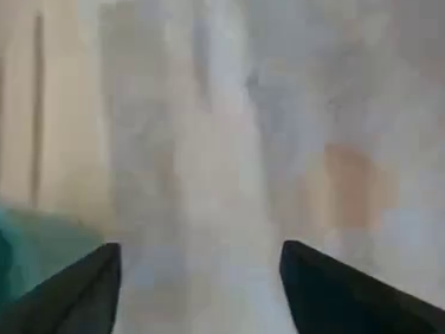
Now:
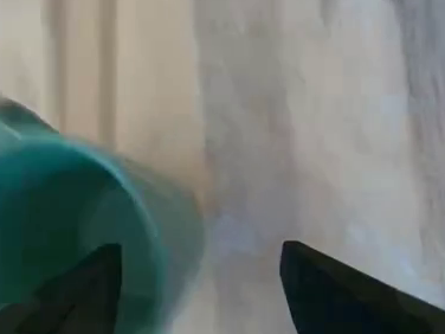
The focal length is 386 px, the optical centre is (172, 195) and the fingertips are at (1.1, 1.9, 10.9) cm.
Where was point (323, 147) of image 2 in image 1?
[203, 199]
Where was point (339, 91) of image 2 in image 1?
[214, 154]
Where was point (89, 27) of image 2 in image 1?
[24, 103]
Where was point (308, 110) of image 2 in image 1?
[191, 169]
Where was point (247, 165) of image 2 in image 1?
[144, 210]
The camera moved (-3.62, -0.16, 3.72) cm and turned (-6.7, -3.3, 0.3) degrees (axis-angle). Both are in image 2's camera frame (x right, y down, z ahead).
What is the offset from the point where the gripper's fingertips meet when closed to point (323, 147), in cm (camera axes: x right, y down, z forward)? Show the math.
In image 1: (203, 199)
Lens distortion: small
Without the rotation = (203, 199) rotated by (6.7, 3.3, -0.3) degrees = (226, 153)
Parallax in x = 226 − 323 = -97 px
Pixels from centre = 226 − 172 = 54 px
Depth = (focal length × move right − pixels from centre × move ahead) / parallax = (386 × (-3.62) − 54 × 3.72) / (-97) = (-1397.32 − 200.88) / (-97) = -1598.2 / (-97) = 16.5 cm
Right of the camera = (x − centre x) × depth / focal length = (323 − 172) × 16.5 / 386 = 6.5 cm
Down from the camera = (y − centre y) × depth / focal length = (147 − 195) × 16.5 / 386 = -2.1 cm
From the fingertips = (right, down, depth) − fingertips = (6.5, -2.1, 16.5) − (1.1, 1.9, 10.9) = (5.4, -4.0, 5.6) cm
Between the fingers? no
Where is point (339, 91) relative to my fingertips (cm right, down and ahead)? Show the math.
In image 1: (214, 154)
Lens distortion: small
Without the rotation = (214, 154) rotated by (6.7, 3.3, -0.3) degrees = (237, 107)
Parallax in x = 237 − 339 = -102 px
Pixels from centre = 237 − 172 = 65 px
Depth = (focal length × move right − pixels from centre × move ahead) / parallax = (386 × (-3.62) − 65 × 3.72) / (-102) = (-1397.32 − 241.8) / (-102) = -1639.12 / (-102) = 16.1 cm
Right of the camera = (x − centre x) × depth / focal length = (339 − 172) × 16.1 / 386 = 7.0 cm
Down from the camera = (y − centre y) × depth / focal length = (91 − 195) × 16.1 / 386 = -4.3 cm
From the fingertips = (right, down, depth) − fingertips = (7.0, -4.3, 16.1) − (1.1, 1.9, 10.9) = (5.9, -6.2, 5.2) cm
Between the fingers? no
